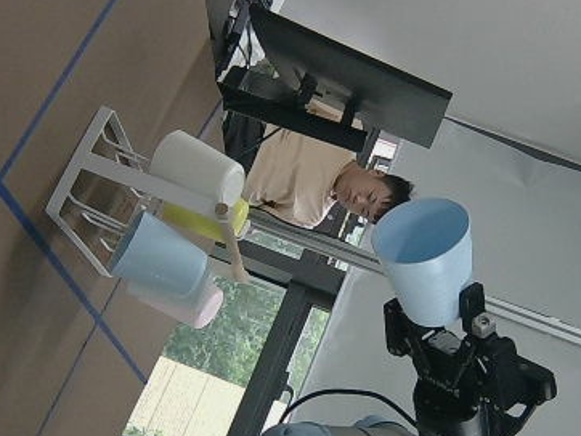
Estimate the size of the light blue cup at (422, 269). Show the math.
Real span: about 12.0 cm
Opposite edges: (422, 199), (422, 324)
Span in the image = 324 - 199 = 125 px
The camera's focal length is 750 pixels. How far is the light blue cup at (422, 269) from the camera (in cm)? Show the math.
Distance = focal length * real span / span in the image = 750 * 12.0 / 125 = 72.0 cm
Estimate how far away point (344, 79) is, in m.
1.172
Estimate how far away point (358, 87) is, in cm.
118.9
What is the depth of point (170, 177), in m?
0.790
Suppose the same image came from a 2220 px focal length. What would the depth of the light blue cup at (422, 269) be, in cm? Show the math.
Distance = focal length * real span / span in the image = 2220 * 12.0 / 125 = 213.1 cm
